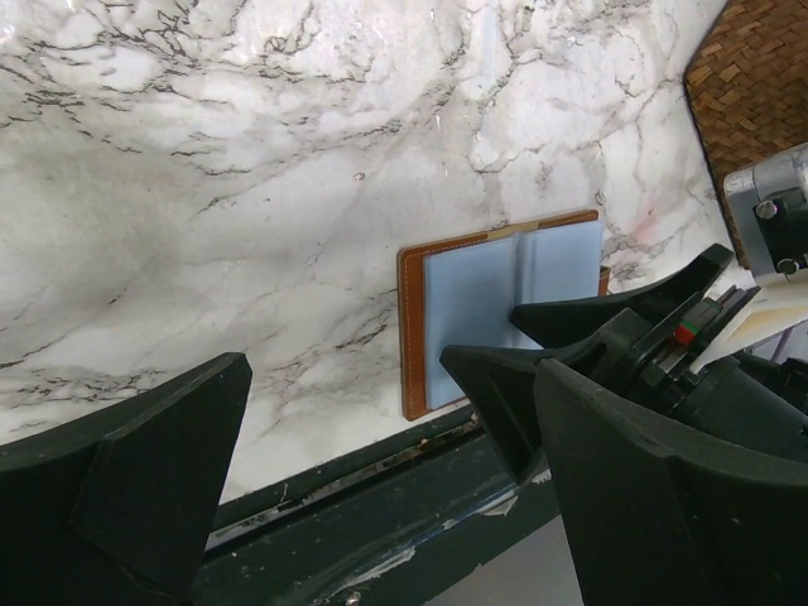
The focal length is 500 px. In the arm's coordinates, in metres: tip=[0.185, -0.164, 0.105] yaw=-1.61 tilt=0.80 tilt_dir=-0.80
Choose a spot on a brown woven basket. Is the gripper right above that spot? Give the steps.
Brown woven basket: pixel (748, 72)
Spot straight below the gripper: (272, 295)
Error right in the image ≈ 0.309 m
Error up in the image ≈ 0.107 m
Image right, in the arm's axes = (cos(yaw), sin(yaw)) = (cos(-1.61), sin(-1.61)) = (-0.039, -0.999)
Image up, in the arm's axes = (-sin(yaw), cos(yaw)) = (0.999, -0.039)
Move = error right * image right + error up * image up = 0.309 * (-0.039, -0.999) + 0.107 * (0.999, -0.039) = (0.095, -0.313) m
Goal = tip + move = (0.185, -0.164) + (0.095, -0.313) = (0.280, -0.477) m
Distance to move = sqrt(0.095^2 + (-0.313)^2) = 0.327 m
Lined up (within 0.02 m)? 0.327 >= 0.02, so no
